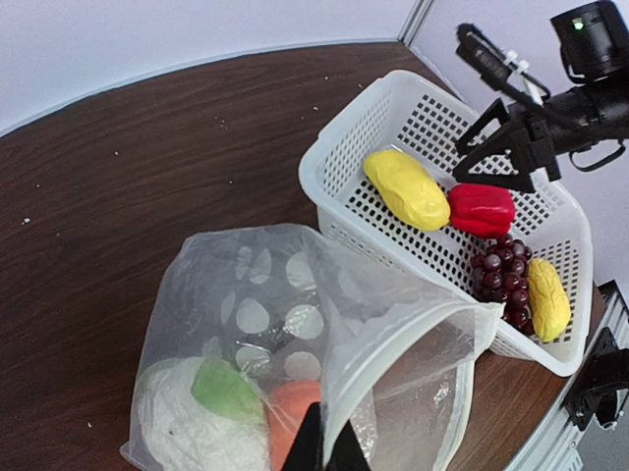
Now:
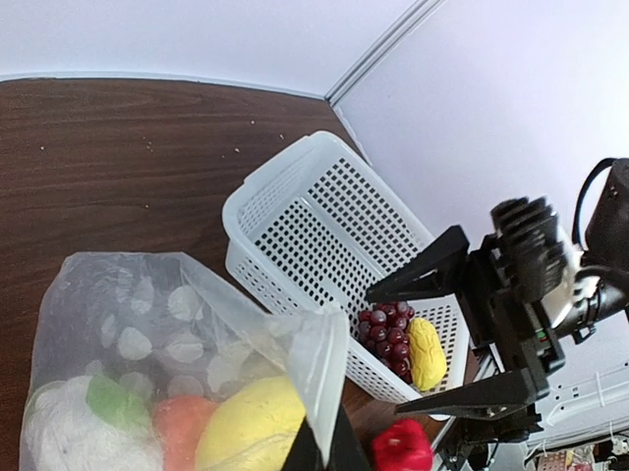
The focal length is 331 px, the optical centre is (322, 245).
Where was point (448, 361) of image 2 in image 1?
[572, 306]
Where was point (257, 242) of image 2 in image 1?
[352, 199]
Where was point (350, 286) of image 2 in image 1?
[459, 231]
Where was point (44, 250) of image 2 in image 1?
[134, 246]
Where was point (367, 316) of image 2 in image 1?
[480, 261]
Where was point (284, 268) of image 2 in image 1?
[384, 222]
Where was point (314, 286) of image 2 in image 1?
[420, 236]
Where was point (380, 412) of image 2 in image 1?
[501, 367]
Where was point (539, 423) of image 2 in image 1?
out of view
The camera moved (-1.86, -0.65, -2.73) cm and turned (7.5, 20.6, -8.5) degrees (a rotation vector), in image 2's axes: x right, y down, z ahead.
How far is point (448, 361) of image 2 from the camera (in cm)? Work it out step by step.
Same point in image 1: (572, 306)
Lens distortion: too large to triangulate
Estimated depth: about 40.1 cm
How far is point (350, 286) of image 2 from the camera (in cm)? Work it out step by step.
Same point in image 1: (459, 231)
Lens distortion: too large to triangulate
Estimated depth: about 47.7 cm
